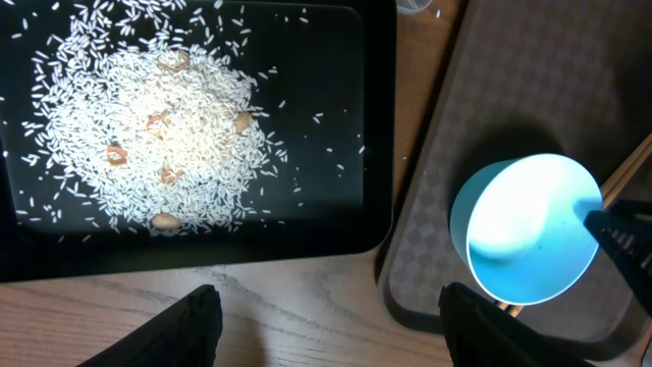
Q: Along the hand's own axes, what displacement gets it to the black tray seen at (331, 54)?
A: Right: 0.1 in; up: 2.0 in; forward: 7.5 in
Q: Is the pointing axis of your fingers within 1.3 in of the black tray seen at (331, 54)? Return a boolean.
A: False
